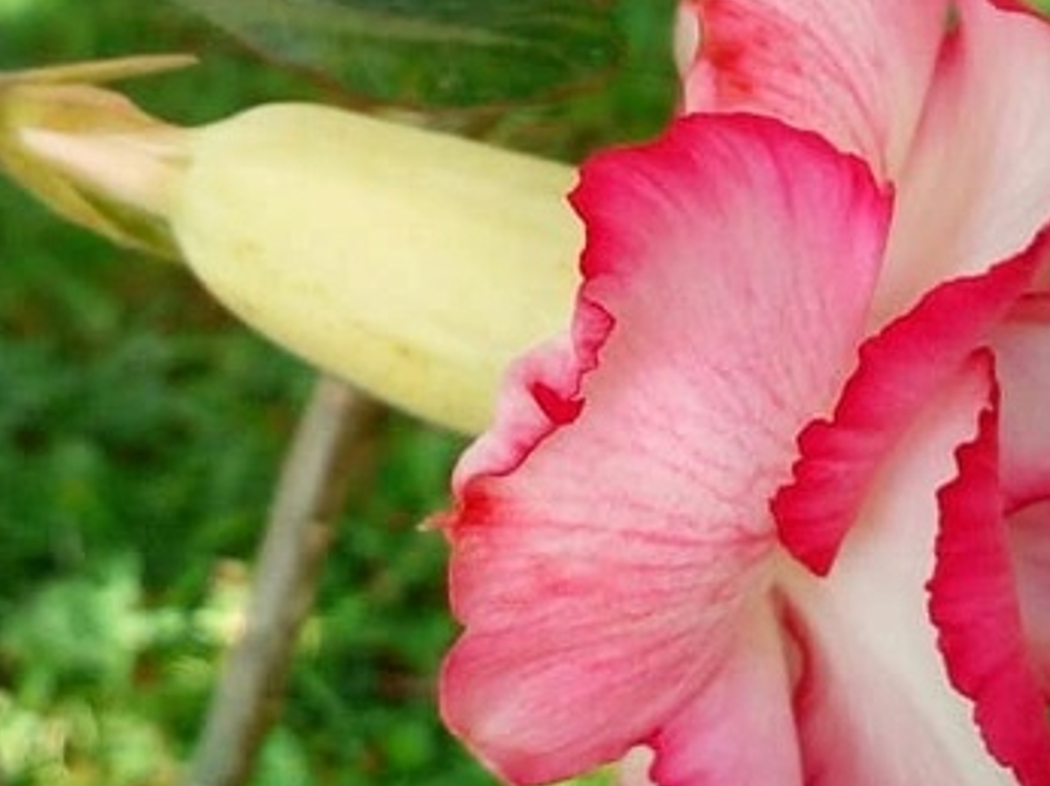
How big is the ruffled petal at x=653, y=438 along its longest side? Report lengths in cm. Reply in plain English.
Best guess, 3.2 centimetres.

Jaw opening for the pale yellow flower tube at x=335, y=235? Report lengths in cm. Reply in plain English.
1.3 centimetres wide.

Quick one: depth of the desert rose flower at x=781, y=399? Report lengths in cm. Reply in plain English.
Maybe 17.4 centimetres.

